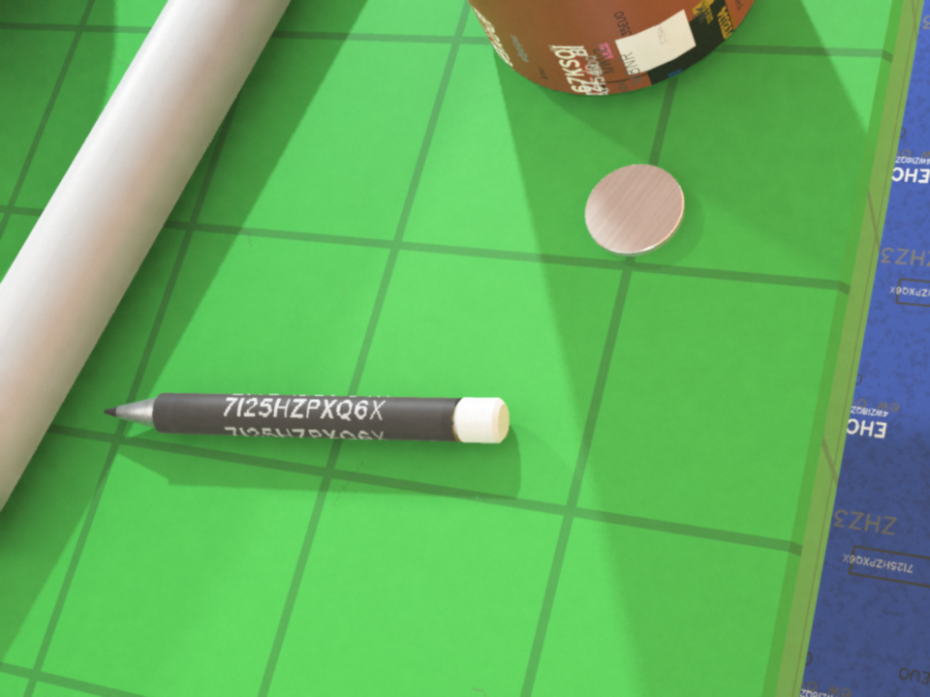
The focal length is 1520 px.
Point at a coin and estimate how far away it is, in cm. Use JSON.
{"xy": [635, 210], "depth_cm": 31.8}
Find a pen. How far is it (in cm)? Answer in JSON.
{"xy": [323, 416], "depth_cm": 31.5}
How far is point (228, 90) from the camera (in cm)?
35.4
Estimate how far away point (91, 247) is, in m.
0.336
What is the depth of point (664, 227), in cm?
31.4
